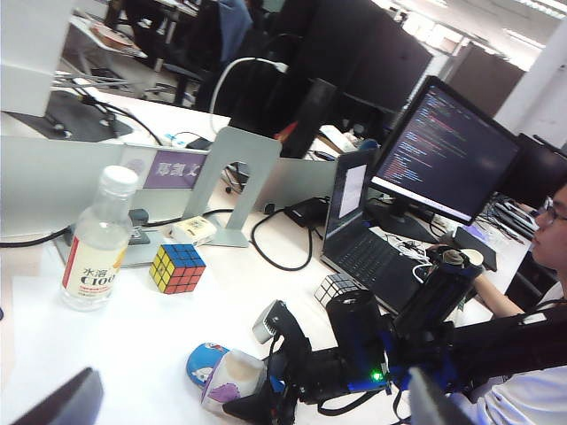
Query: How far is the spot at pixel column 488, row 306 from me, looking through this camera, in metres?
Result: 1.29
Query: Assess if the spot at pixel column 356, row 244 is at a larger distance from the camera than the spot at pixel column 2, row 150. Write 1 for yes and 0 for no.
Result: 1
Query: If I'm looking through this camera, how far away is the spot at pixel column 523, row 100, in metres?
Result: 3.80
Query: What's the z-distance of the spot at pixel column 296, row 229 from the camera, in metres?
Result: 1.08
